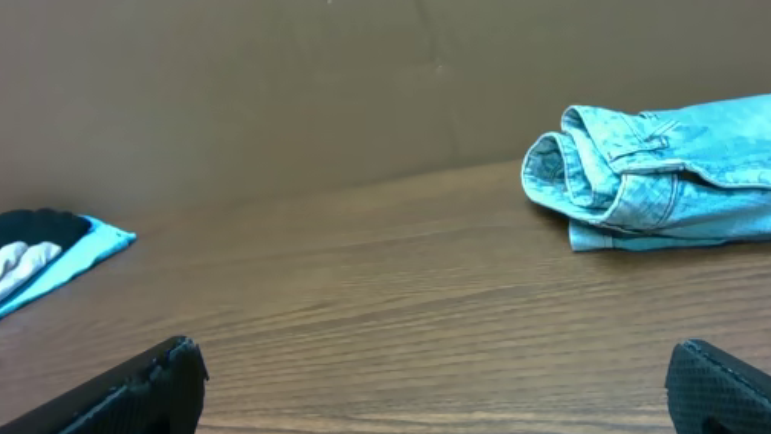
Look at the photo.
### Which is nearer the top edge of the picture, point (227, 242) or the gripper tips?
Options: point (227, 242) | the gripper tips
point (227, 242)

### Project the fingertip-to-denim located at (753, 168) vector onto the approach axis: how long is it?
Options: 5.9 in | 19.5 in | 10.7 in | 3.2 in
10.7 in

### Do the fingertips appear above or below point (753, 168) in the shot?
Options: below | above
below

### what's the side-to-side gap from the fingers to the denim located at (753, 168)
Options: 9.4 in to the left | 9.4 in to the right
9.4 in to the right

